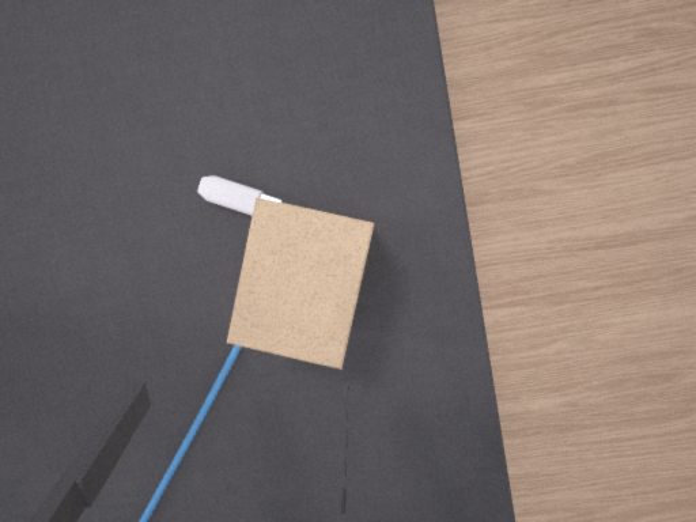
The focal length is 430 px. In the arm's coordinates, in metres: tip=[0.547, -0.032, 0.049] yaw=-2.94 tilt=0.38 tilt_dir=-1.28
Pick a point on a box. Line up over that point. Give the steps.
Box: at (299, 283)
Where the gripper would land: (298, 326)
Offset right in the picture ≈ 0.013 m
Offset up in the picture ≈ 0.035 m
Picture right, in the arm's axes = (cos(yaw), sin(yaw)) = (cos(-2.94), sin(-2.94)) = (-0.980, -0.200)
Picture up, in the arm's axes = (-sin(yaw), cos(yaw)) = (0.200, -0.980)
Move = offset right × picture right + offset up × picture up = 0.013 × (-0.980, -0.200) + 0.035 × (0.200, -0.980) = (-0.006, -0.037) m
Target = tip + move = (0.547, -0.032) + (-0.006, -0.037) = (0.541, -0.069) m
Length of the move = √((-0.006)² + (-0.037)²) = 0.037 m
Already lined up (within 0.02 m)? 0.037 ≥ 0.02, so no
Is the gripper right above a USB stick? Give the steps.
USB stick: at (230, 193)
Where the gripper would land: (298, 326)
Offset right in the picture ≈ -0.037 m
Offset up in the picture ≈ 0.077 m
Picture right, in the arm's axes = (cos(yaw), sin(yaw)) = (cos(-2.94), sin(-2.94)) = (-0.980, -0.200)
Picture up, in the arm's axes = (-sin(yaw), cos(yaw)) = (0.200, -0.980)
Move = offset right × picture right + offset up × picture up = -0.037 × (-0.980, -0.200) + 0.077 × (0.200, -0.980) = (0.052, -0.068) m
Target = tip + move = (0.547, -0.032) + (0.052, -0.068) = (0.599, -0.100) m
Length of the move = √(0.052² + (-0.068)²) = 0.086 m
Lined up (within 0.02 m)? 0.086 ≥ 0.02, so no
